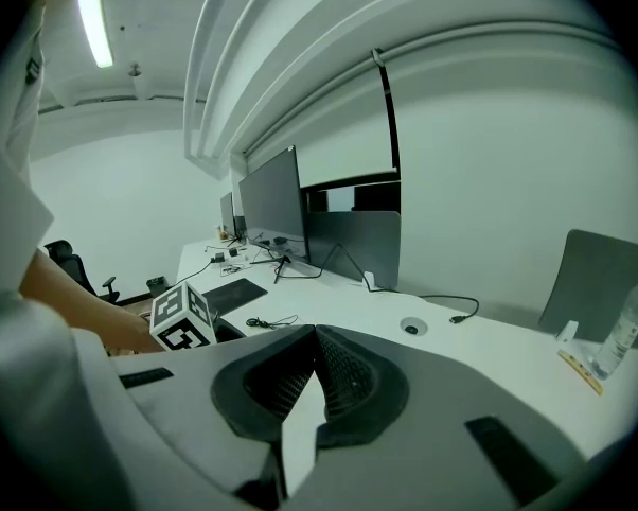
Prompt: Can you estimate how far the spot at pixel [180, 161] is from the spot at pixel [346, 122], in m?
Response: 2.595

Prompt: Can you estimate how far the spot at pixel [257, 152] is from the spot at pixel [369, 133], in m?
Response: 1.369

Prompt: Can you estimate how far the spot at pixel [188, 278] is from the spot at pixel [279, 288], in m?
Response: 0.556

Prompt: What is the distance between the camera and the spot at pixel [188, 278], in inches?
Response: 27.8

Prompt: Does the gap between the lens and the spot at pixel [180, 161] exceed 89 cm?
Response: yes

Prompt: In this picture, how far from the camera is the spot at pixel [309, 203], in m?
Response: 1.086

